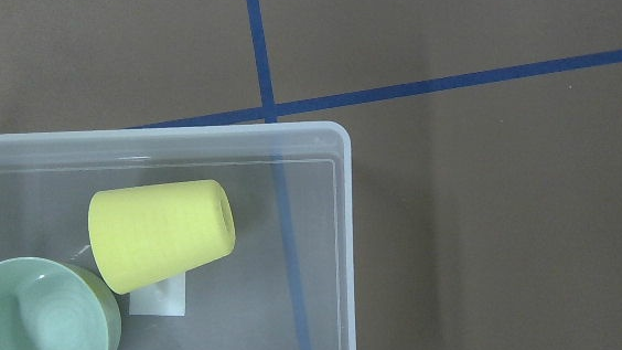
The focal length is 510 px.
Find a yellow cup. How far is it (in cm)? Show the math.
Pixel: (152, 232)
Endpoints: (155, 185), (168, 277)
Apparent size = sqrt((168 - 155)^2 + (277 - 185)^2) = 93 px
Actual size ≈ 6.5 cm
Depth = focal length * actual size / apparent size = 510 * 6.5 / 93 = 35.6 cm
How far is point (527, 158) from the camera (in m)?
0.407
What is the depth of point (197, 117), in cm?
41.5
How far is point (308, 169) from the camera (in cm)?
41.0
